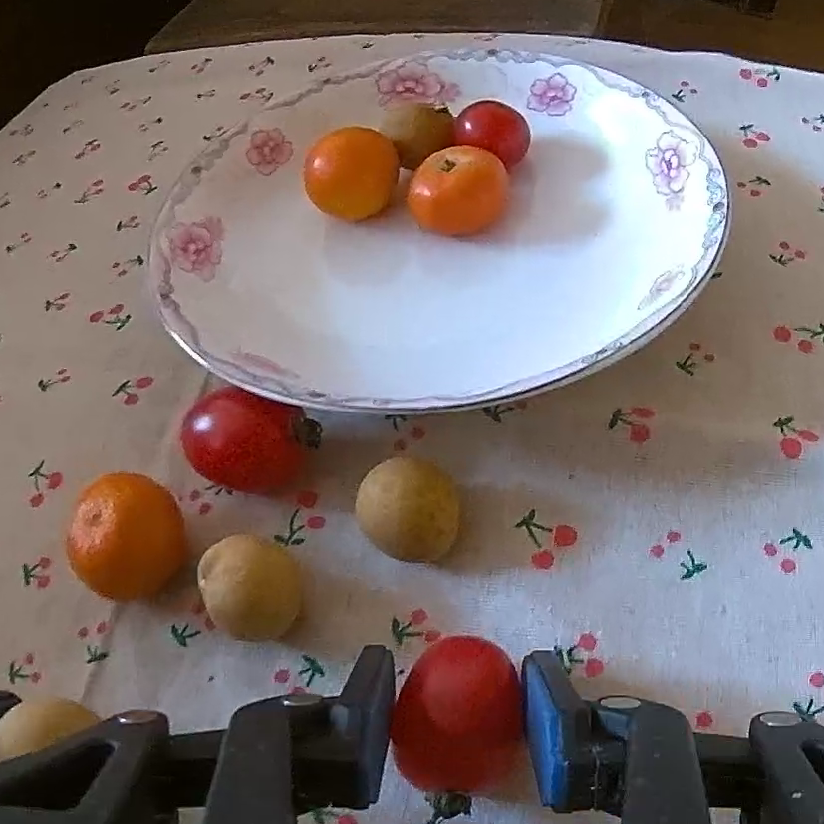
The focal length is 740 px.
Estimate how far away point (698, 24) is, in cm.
74.6
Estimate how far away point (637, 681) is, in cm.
16.8
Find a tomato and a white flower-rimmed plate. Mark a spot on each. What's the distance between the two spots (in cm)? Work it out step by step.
Tomato: pixel (459, 703), depth ≈ 12.5 cm
White flower-rimmed plate: pixel (305, 307), depth ≈ 23.1 cm
Difference in the image plane ≈ 10.8 cm
Depth difference = 23.1 - 12.5 = 10.6 cm
Distance = sqrt(difference in the image plane^2 + depth difference^2) = sqrt(10.8^2 + 10.6^2) = 15.1 cm
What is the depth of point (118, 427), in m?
0.22
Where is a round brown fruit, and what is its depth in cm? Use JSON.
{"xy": [421, 128], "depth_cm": 24.3}
